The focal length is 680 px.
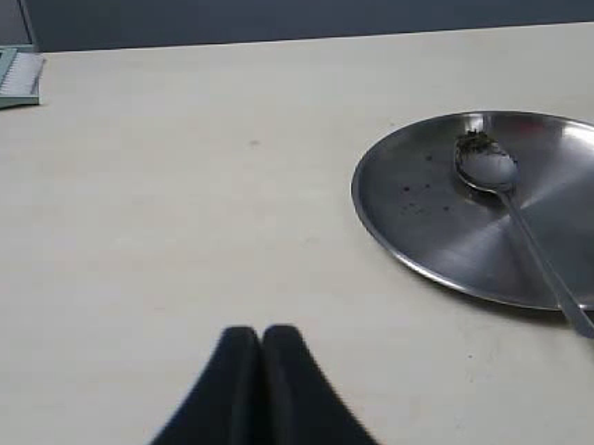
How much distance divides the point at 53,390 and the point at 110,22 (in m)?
0.773

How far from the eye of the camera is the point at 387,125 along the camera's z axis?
20.75 inches

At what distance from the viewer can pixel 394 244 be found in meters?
0.401

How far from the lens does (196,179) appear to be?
1.565ft

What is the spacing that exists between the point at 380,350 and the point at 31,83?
0.421 meters

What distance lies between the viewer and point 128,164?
1.629 ft

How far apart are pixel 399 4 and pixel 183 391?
0.765 meters

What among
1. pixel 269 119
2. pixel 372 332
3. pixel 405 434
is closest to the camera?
pixel 405 434

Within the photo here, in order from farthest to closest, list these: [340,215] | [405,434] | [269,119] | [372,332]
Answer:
[269,119], [340,215], [372,332], [405,434]

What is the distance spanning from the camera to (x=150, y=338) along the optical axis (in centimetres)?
35.8

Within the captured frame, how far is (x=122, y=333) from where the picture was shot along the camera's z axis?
0.361 m

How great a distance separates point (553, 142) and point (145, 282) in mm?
288

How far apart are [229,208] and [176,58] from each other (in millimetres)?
255

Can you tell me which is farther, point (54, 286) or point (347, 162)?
point (347, 162)

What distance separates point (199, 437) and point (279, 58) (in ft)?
1.909

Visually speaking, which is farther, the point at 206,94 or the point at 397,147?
the point at 206,94

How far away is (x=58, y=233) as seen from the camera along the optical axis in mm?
433

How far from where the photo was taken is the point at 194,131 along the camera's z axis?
532 millimetres

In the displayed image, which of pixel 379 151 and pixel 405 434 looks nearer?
pixel 405 434

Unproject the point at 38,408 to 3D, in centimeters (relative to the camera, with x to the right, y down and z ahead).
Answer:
(-12.4, 8.9, 32.4)

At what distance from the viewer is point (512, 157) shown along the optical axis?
1.533 ft

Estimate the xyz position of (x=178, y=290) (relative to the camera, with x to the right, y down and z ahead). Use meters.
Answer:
(-0.068, 0.039, 0.388)

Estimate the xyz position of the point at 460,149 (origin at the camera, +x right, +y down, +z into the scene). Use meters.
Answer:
(0.110, -0.050, 0.469)
